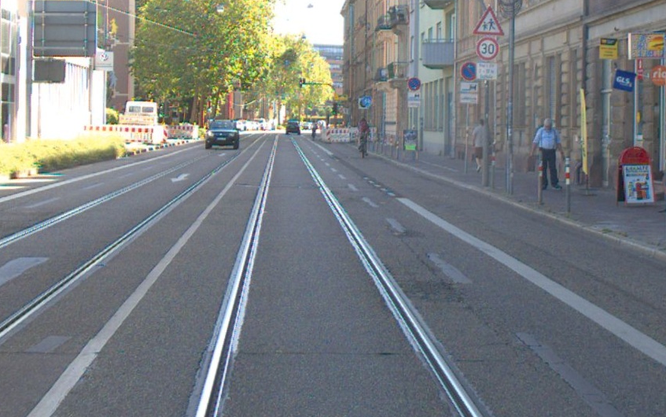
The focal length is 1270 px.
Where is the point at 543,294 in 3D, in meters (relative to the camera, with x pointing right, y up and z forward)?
(1.95, -0.75, 11.84)

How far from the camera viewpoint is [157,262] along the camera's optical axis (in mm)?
13736

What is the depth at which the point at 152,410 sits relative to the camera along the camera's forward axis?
6920 mm

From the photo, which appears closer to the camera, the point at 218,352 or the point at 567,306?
the point at 218,352

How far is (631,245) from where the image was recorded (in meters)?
17.6

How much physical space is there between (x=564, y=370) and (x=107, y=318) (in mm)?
3663

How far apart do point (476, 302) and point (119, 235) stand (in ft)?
23.2

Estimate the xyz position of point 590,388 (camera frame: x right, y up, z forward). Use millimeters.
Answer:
(1537, -1014, 7657)

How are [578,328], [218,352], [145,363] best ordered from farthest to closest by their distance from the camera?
[578,328], [218,352], [145,363]

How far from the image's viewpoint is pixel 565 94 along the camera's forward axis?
114ft

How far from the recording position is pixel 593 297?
11844mm

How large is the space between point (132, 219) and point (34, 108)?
4176cm

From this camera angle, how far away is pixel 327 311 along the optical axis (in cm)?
1050

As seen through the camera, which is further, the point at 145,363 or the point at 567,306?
the point at 567,306

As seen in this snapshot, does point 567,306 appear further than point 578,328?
Yes

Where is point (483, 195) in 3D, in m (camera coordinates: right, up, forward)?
(3.41, 0.28, 28.87)

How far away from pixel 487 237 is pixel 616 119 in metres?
12.4

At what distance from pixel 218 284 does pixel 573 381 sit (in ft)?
16.5

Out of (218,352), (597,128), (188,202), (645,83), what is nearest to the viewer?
(218,352)

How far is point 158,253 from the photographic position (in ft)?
48.0

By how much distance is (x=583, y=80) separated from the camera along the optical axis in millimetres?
32839

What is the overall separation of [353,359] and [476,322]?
1881 mm

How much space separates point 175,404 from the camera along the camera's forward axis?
23.1 feet
